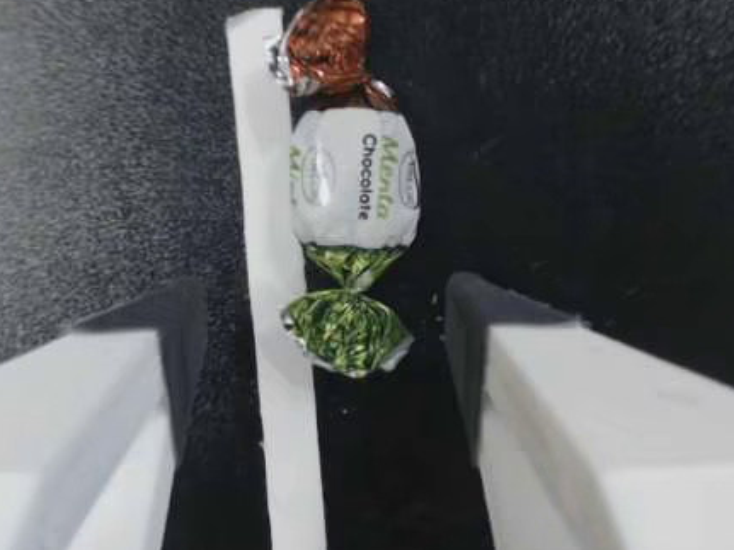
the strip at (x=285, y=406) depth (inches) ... 6.8
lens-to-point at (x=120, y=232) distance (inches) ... 6.8
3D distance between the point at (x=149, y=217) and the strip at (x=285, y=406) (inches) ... 1.5
